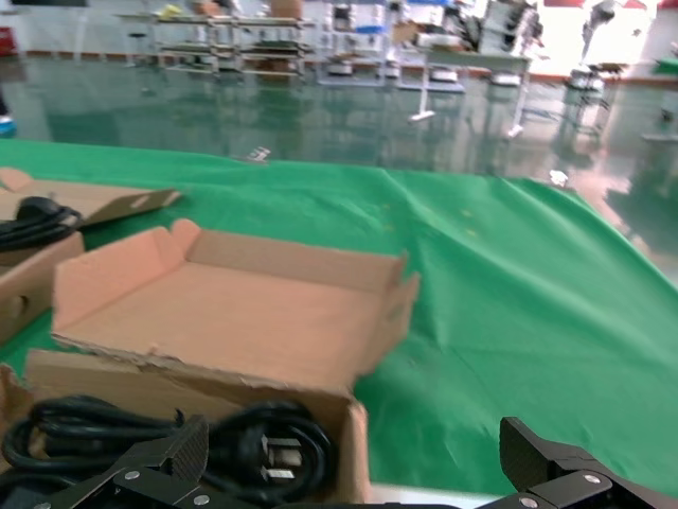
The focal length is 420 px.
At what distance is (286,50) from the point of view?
4.904 m

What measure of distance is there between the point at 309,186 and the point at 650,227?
2.249m

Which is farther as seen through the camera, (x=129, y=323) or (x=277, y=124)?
(x=277, y=124)

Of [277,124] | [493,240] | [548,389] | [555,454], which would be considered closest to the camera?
[555,454]

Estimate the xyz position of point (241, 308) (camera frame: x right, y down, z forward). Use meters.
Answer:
(-0.090, 0.046, 0.372)

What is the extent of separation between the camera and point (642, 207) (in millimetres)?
2358

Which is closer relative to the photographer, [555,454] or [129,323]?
[555,454]

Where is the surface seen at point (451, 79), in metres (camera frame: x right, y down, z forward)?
(1.145, -1.837, 4.275)

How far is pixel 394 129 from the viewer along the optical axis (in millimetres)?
3468

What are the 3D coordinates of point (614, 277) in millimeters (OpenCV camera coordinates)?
(301, 23, 451)

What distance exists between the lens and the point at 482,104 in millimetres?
4062

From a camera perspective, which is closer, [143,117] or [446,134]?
[446,134]

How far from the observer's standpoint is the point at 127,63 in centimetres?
551.8

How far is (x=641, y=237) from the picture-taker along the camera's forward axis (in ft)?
6.817

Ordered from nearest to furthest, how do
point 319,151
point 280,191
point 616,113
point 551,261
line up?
point 551,261 < point 280,191 < point 319,151 < point 616,113

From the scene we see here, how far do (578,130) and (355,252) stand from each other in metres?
3.824

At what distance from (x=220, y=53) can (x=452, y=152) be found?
140.79 inches

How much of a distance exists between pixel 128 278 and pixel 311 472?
0.830ft

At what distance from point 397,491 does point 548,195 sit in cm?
52.7

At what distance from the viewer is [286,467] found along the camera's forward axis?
0.247m

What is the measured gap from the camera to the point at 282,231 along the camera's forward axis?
528 millimetres

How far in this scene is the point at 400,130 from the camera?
346.7 cm

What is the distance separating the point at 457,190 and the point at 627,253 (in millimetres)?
245
